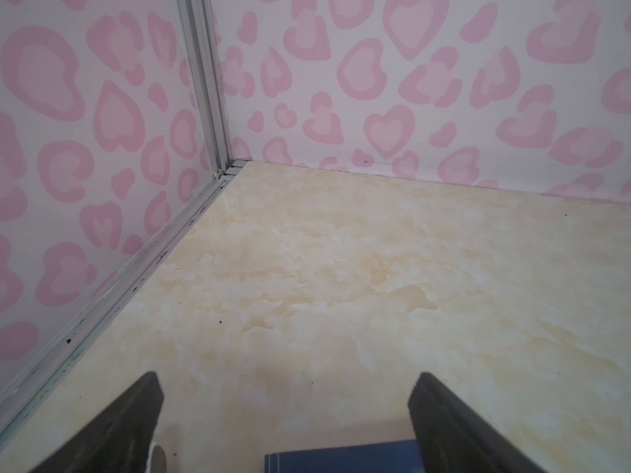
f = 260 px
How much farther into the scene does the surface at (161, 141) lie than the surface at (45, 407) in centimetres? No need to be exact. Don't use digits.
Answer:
Nineteen centimetres.
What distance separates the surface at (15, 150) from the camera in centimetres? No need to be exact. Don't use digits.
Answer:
Twenty centimetres.
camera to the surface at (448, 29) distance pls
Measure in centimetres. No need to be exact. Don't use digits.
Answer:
Thirty-five centimetres.
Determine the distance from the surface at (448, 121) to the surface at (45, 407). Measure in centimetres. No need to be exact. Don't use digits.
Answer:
Fifty-three centimetres.
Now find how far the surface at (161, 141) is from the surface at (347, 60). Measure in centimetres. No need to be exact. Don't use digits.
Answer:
Twenty-nine centimetres.
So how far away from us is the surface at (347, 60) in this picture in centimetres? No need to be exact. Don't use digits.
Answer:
Thirty-eight centimetres.
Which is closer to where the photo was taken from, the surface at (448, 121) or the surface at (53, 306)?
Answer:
The surface at (53, 306).
